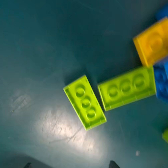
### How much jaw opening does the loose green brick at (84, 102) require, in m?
0.033

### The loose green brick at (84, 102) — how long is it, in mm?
66

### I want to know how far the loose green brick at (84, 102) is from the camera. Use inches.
5.9

